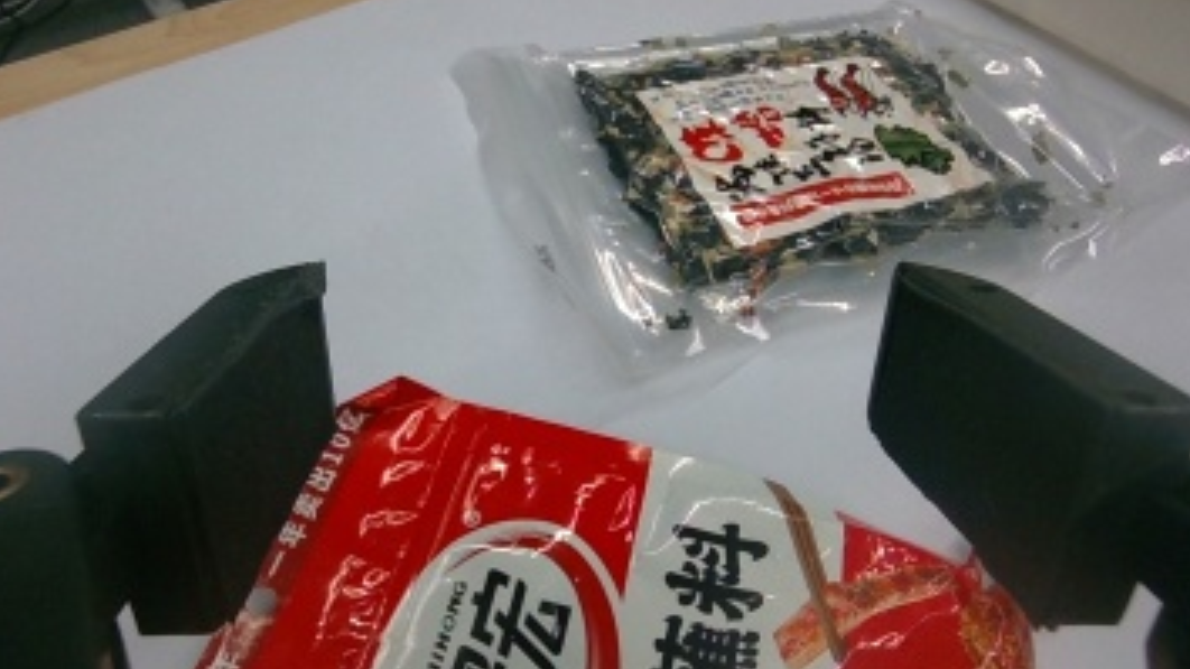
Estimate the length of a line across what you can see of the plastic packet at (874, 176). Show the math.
True span ≈ 28.5 cm
Endpoints: (504, 217), (1176, 143)
Span in pixels = √((1176 − 504)² + (217 − 143)²) = 676 px
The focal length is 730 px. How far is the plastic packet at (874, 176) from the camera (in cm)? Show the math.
Depth = focal length × true span / span in pixels = 730 × 28.5 / 676 = 30.8 cm
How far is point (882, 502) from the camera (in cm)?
23.0
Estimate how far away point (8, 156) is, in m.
0.30
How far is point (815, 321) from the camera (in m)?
0.27
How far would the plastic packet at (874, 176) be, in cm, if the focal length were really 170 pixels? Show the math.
Depth = focal length × true span / span in pixels = 170 × 28.5 / 676 = 7.2 cm
